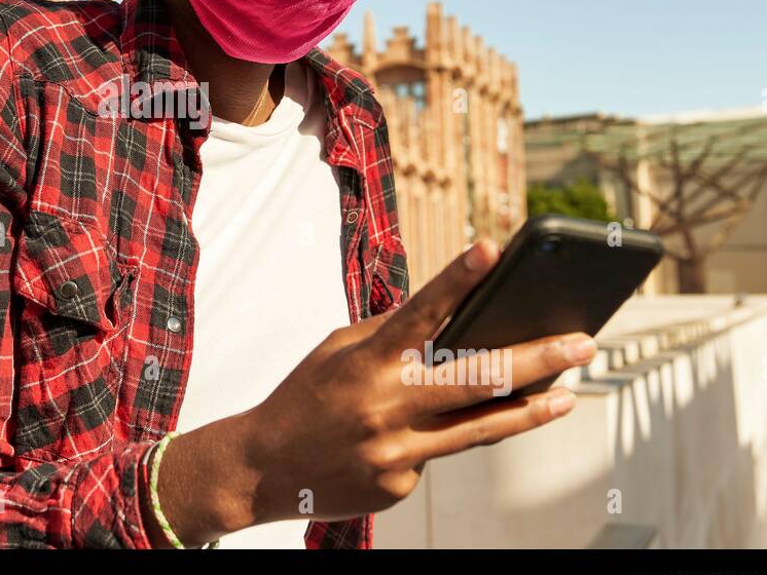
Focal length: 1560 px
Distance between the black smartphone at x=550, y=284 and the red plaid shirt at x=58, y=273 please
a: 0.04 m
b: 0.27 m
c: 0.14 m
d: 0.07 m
b
